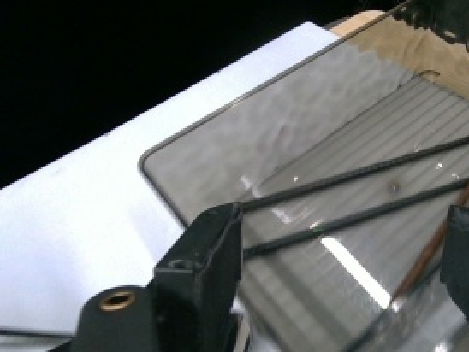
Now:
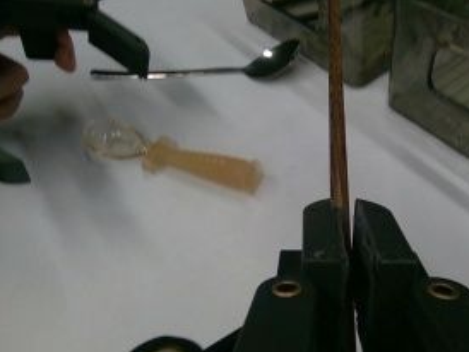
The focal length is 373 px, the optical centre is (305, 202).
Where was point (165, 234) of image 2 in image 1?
out of view
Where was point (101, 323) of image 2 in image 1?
out of view
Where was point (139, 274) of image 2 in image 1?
out of view
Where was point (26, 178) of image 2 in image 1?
out of view
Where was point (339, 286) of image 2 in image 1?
on the gripper
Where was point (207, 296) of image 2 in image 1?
out of view
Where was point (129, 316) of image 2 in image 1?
out of view
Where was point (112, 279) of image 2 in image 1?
out of view
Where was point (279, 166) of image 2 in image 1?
out of view
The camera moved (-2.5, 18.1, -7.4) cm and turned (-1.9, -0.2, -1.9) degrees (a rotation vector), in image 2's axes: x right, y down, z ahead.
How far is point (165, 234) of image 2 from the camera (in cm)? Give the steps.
Same point in image 1: out of view, so can't triangulate
Depth: about 21.6 cm
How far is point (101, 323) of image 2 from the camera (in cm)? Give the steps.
Same point in image 1: out of view, so can't triangulate
Depth: about 18.9 cm
